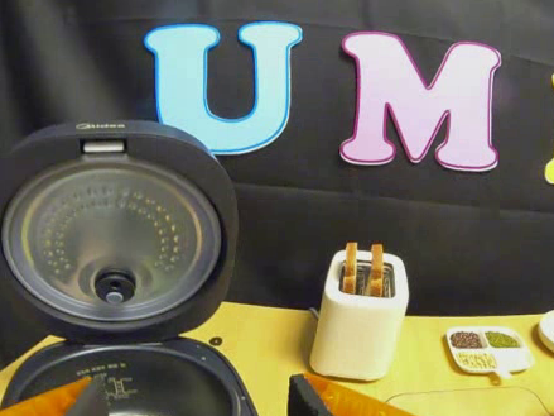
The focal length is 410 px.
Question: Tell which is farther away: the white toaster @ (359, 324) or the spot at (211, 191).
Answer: white toaster @ (359, 324)

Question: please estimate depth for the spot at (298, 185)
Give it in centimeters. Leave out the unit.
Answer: 82.7

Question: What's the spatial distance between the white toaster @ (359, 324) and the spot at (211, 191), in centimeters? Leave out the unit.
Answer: 34.2

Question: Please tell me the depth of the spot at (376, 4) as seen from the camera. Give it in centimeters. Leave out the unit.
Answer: 74.5

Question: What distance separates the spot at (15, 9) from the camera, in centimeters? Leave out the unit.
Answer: 73.7

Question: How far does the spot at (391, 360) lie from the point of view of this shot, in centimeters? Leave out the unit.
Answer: 63.5

